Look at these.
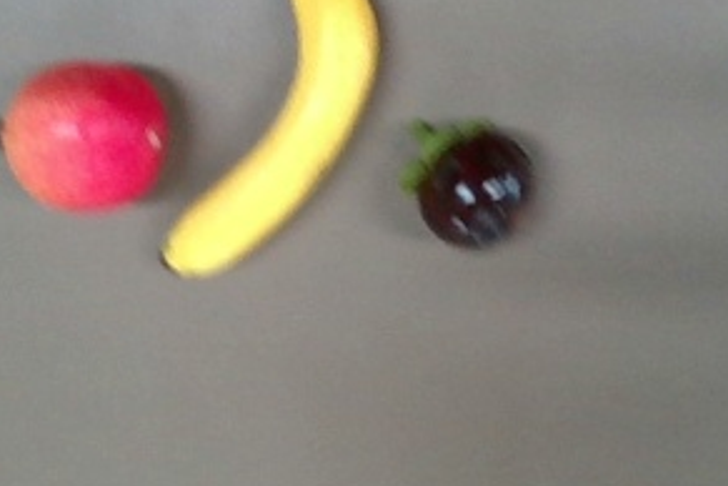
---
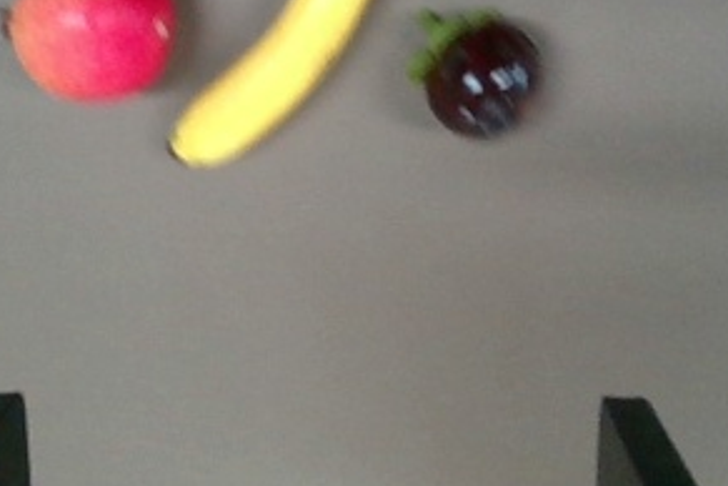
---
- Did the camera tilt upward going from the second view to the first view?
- yes
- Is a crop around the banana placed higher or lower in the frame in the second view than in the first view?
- higher
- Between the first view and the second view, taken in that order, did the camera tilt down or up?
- down
